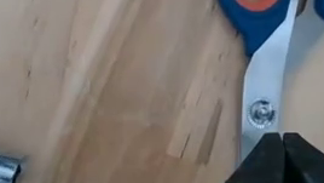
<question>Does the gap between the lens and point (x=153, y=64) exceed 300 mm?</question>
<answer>No.</answer>
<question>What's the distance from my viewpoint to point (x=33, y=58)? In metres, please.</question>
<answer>0.158 m.</answer>
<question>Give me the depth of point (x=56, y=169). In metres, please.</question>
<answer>0.156 m.</answer>
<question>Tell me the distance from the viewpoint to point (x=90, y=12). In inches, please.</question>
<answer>6.3 in.</answer>
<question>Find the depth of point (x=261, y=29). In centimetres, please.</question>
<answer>15.7 cm.</answer>
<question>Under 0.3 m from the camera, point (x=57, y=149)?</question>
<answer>Yes.</answer>
